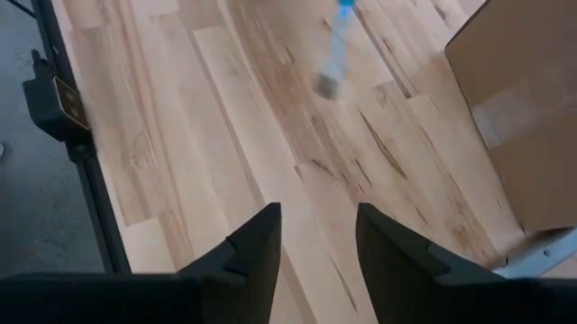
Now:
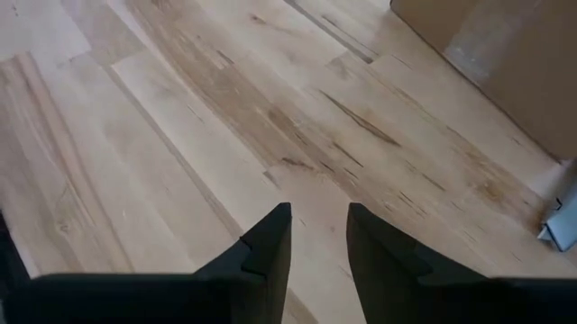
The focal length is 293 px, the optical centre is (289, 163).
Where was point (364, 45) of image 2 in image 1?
[408, 79]
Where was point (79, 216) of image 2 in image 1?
[149, 157]
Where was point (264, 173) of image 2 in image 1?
[295, 167]
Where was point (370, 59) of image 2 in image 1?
[409, 95]
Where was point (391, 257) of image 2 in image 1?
on the gripper
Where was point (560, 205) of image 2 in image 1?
[506, 264]
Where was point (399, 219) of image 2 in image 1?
hidden
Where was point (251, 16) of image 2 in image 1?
[322, 20]
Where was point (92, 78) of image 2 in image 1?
[176, 39]
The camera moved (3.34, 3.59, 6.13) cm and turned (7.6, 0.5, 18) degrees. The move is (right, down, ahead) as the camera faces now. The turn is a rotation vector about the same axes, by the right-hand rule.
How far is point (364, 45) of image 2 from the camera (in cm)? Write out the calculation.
Match in image 1: (408, 79)
Lens distortion: small
Without the rotation = (408, 79) rotated by (-7.6, -0.5, -18) degrees = (376, 89)
Disparity in y = 89 − 45 = 44 px
Pixels from centre = 89 − 163 = -74 px
Depth = (focal length × move down − pixels from centre × move ahead) / disparity = (293 × 3.59 − (-74) × 6.13) / 44 = (1051.87 − (-453.62)) / 44 = 1505.49 / 44 = 34.2 cm
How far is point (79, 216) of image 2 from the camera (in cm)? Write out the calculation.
Match in image 1: (149, 157)
Lens distortion: small
Without the rotation = (149, 157) rotated by (-7.6, -0.5, -18) degrees = (155, 240)
Disparity in x = 155 − 79 = 76 px
Pixels from centre = 155 − 289 = -134 px
Depth = (focal length × move right − pixels from centre × move ahead) / disparity = (293 × 3.34 − (-134) × 6.13) / 76 = (978.62 − (-821.42)) / 76 = 1800.04 / 76 = 23.7 cm
